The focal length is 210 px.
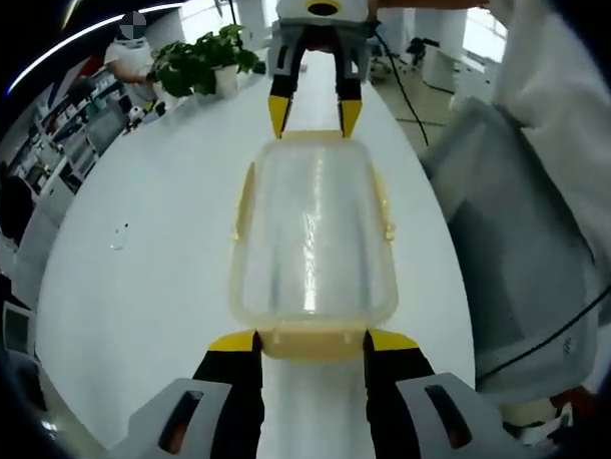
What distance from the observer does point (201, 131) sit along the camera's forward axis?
484 millimetres

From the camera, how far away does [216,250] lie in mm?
283

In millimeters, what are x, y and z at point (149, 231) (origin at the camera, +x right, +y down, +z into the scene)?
(-289, 2, 316)

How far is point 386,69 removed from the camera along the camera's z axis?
2.987 metres

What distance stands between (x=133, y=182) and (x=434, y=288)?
670 millimetres

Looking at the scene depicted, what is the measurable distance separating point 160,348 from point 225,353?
23.3 cm

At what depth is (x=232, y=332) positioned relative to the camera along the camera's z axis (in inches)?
8.69

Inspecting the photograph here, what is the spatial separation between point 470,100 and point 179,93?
2.776 ft

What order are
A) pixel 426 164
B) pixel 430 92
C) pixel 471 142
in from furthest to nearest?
pixel 430 92, pixel 426 164, pixel 471 142

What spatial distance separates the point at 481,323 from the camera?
192 millimetres

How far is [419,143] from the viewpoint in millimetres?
1645

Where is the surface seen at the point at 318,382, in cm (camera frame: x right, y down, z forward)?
(1.2, 16.3, 18.4)

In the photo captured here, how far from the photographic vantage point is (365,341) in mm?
97

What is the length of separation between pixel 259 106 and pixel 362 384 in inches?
25.59

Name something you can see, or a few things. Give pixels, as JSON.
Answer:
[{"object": "lidded container", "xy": [312, 242]}]

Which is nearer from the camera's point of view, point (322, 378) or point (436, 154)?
point (322, 378)

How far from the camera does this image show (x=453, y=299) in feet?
0.703
